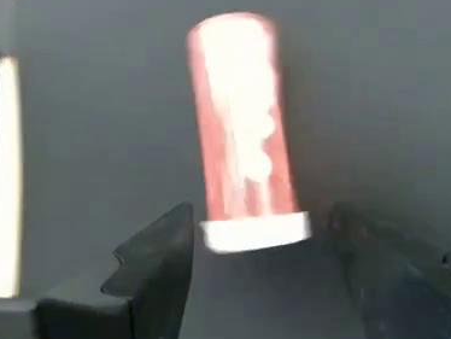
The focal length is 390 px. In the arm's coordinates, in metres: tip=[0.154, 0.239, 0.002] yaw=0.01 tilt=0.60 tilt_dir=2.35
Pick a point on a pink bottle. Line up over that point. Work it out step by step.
Pink bottle: pixel (240, 123)
Spot straight below the gripper: (263, 217)
Error right in the picture: about -0.006 m
Error up in the picture: about 0.026 m
Picture right, in the arm's axes = (cos(yaw), sin(yaw)) = (cos(0.01), sin(0.01)) = (1.000, 0.010)
Picture up, in the arm's axes = (-sin(yaw), cos(yaw)) = (-0.010, 1.000)
Move = error right * picture right + error up * picture up = -0.006 * (1.000, 0.010) + 0.026 * (-0.010, 1.000) = (-0.006, 0.026) m
Goal = tip + move = (0.154, 0.239) + (-0.006, 0.026) = (0.148, 0.265) m
Distance to move = sqrt((-0.006)^2 + 0.026^2) = 0.027 m
Lined up already (within 0.02 m)? 0.027 >= 0.02, so no
